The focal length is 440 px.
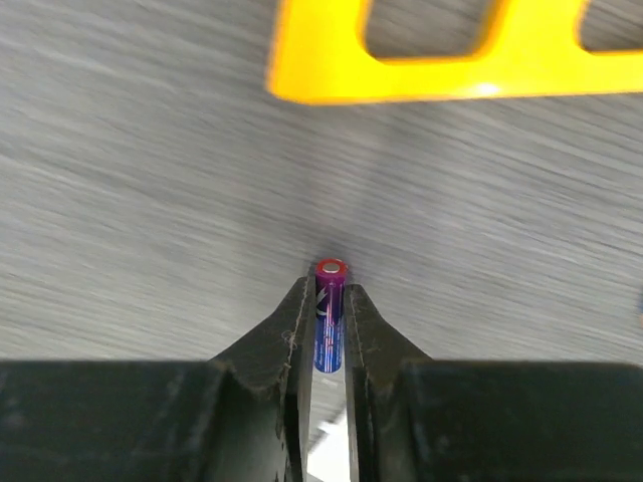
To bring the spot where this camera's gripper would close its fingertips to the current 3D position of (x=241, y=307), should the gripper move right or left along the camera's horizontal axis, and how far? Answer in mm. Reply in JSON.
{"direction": "left", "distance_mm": 32}

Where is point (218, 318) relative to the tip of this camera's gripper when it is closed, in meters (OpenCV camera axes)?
(-0.041, 0.011, 0.012)

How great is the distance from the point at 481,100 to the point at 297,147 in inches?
2.28

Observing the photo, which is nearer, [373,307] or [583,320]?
[373,307]

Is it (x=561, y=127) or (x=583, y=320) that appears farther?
(x=583, y=320)

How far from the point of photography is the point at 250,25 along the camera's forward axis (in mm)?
123

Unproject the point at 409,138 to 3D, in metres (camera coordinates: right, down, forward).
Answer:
(0.027, -0.032, 0.135)

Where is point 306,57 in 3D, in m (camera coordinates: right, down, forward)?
(-0.004, -0.047, 0.111)

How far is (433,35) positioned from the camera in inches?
4.82

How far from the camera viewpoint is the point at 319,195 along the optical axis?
14.2cm

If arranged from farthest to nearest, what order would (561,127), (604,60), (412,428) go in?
(561,127)
(604,60)
(412,428)

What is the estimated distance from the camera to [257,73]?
5.04 inches

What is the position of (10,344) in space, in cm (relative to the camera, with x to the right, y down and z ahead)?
(-11.8, 3.9, 16.7)

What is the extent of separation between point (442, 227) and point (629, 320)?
8.6 centimetres

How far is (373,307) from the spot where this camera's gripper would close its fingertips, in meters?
0.036

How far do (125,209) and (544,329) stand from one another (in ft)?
0.516

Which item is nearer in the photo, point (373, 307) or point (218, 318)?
point (373, 307)

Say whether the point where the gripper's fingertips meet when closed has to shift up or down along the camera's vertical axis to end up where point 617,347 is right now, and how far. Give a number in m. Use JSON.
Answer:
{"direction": "down", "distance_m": 0.025}

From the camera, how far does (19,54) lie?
127 mm

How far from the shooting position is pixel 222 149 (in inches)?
5.39

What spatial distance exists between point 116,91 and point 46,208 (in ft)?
0.154

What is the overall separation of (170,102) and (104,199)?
0.129ft

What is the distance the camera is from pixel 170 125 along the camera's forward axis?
0.440 feet

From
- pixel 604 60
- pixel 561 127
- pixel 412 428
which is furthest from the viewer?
pixel 561 127

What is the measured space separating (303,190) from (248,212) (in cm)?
2.0

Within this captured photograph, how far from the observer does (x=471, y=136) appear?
134 mm

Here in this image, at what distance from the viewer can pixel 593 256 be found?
15.0 centimetres
